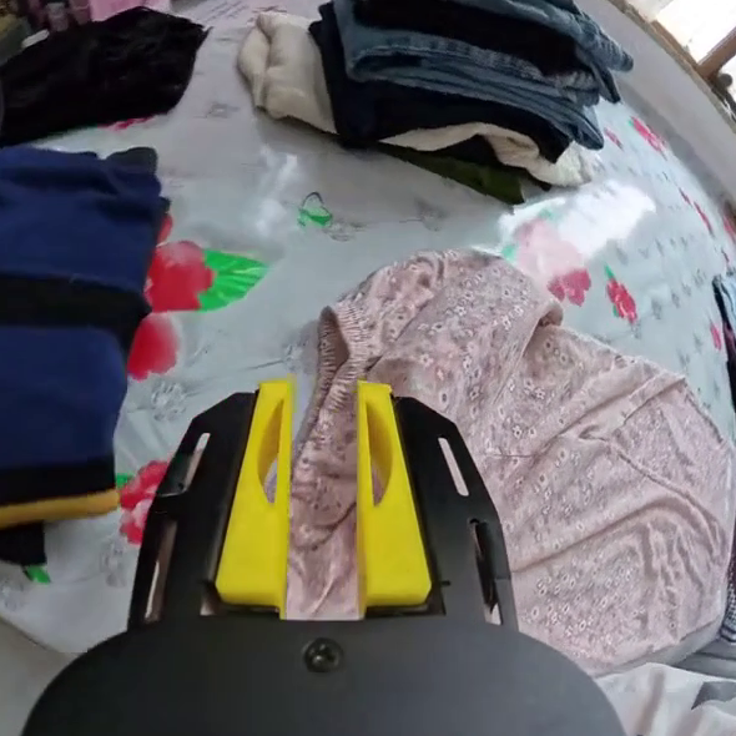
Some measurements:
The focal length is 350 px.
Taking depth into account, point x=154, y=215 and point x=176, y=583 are 31 cm apart.
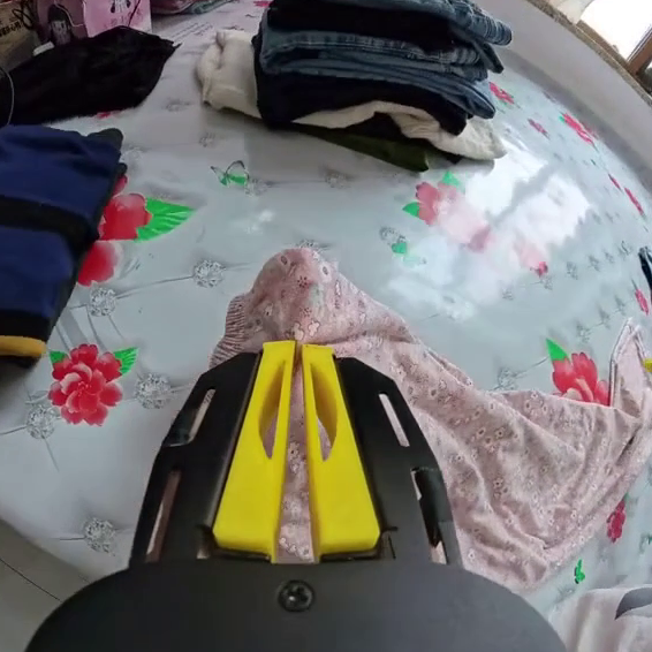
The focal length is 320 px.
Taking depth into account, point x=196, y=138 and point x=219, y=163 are 7 cm apart.
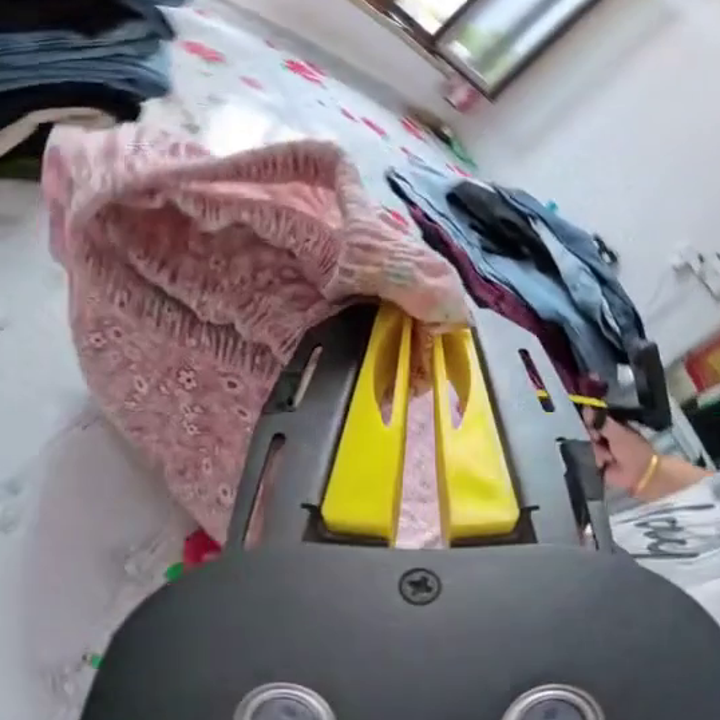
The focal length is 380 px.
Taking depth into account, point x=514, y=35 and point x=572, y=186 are 104 cm apart.
